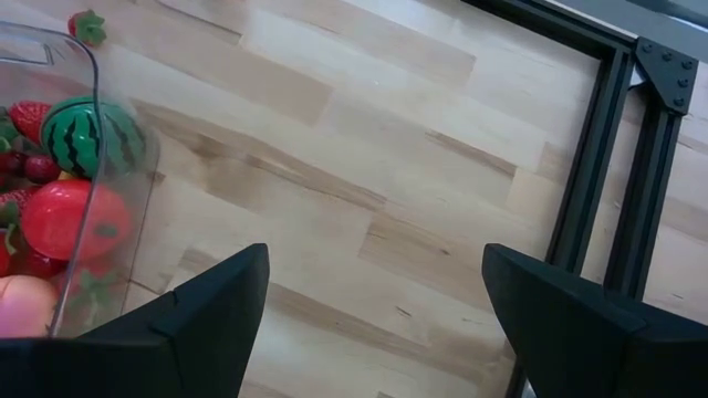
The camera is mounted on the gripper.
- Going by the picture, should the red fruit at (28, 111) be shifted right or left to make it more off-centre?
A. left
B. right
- A
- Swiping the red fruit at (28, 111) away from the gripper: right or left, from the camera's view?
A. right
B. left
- B
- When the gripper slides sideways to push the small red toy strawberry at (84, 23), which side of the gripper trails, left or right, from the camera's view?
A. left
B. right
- B
